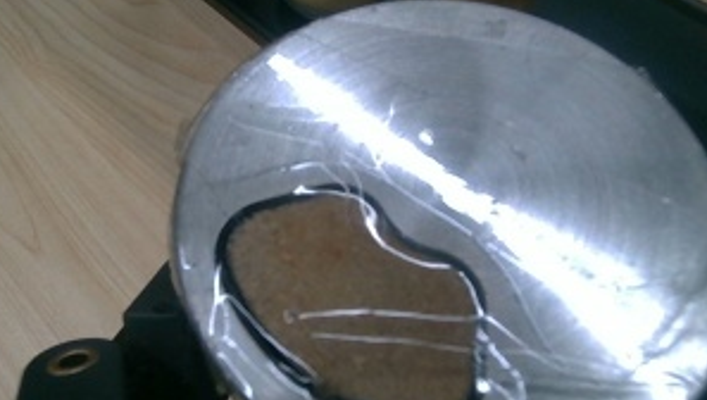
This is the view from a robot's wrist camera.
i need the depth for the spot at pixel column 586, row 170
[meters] 0.081
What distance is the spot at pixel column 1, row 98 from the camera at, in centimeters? 26.7
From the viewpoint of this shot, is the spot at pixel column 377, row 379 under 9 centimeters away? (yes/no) yes
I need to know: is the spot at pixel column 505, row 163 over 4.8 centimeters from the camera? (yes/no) yes
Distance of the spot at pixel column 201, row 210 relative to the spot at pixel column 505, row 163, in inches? 1.9
